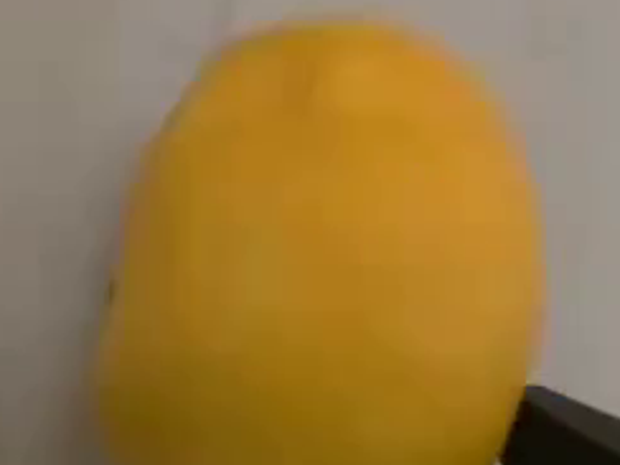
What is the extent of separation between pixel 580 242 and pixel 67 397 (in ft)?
0.32

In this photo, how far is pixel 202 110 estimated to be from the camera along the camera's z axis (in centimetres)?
10.0

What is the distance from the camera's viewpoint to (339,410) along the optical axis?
3.37 inches

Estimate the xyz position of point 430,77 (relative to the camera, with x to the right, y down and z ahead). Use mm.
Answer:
(14, -18, 103)

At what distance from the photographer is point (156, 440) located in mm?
91

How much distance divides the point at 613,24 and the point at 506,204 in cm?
9.6

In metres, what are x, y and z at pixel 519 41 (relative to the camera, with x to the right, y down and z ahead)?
(0.039, -0.036, 0.169)

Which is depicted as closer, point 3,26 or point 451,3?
point 3,26

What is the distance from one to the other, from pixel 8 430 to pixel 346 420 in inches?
2.29

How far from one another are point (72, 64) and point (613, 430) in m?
0.10

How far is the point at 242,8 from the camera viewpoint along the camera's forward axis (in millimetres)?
150

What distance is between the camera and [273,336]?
0.09 metres

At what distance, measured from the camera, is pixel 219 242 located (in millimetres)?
89

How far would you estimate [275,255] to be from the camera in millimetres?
87

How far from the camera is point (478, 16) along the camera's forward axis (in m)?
0.17

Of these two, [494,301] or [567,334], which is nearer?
[494,301]

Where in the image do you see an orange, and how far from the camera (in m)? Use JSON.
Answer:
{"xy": [326, 288], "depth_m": 0.086}

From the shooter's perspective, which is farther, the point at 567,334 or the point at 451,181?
the point at 567,334
